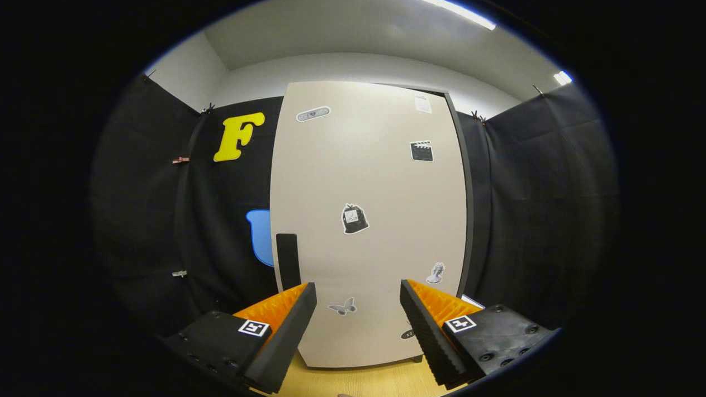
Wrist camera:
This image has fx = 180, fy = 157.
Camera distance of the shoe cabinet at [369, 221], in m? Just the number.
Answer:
0.279
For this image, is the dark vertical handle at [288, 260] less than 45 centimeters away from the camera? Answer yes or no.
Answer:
Yes
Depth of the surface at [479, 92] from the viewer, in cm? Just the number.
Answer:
104.6
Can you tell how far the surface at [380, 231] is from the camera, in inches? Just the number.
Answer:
11.0
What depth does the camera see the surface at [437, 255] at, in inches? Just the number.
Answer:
11.4
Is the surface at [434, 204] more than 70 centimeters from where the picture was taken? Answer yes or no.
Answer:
No
